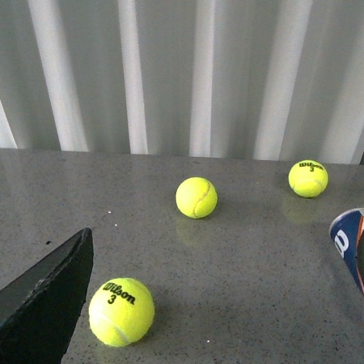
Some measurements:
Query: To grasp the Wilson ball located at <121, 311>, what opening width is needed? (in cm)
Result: Best guess: 6.7 cm.
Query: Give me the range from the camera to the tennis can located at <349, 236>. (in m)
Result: Around 0.390 m.
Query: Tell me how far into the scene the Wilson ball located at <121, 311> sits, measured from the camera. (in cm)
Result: 31.4 cm.
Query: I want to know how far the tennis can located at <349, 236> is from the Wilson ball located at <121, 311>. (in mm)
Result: Looks like 276 mm.
